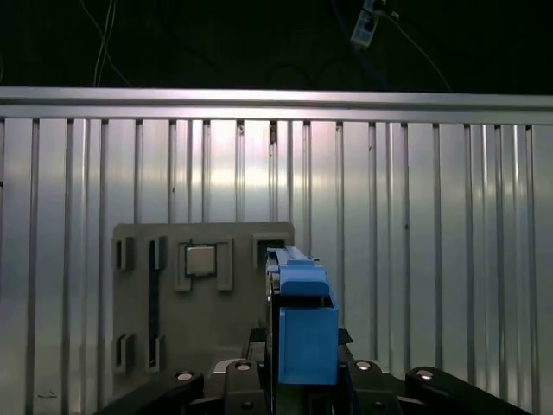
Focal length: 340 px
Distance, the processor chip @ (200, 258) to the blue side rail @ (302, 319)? The 3D distance between the processor chip @ (200, 258) and the blue side rail @ (302, 319) comes to 28.6 centimeters.
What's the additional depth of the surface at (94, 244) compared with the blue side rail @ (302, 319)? Subtracting the depth of the blue side rail @ (302, 319) from that of the surface at (94, 244) gives 28.4 centimeters.
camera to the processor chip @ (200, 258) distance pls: The z-distance from the camera to the processor chip @ (200, 258) is 38.4 centimeters.
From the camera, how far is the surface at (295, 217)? Seen from the camera, the surface at (295, 217) lies at a depth of 40.9 centimeters.
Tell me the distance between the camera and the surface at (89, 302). The z-distance from the camera to the surface at (89, 302) is 39.4 centimeters.
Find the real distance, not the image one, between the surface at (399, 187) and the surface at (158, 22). Going straight from the surface at (399, 187) to the surface at (158, 22) covers 119.7 centimeters.
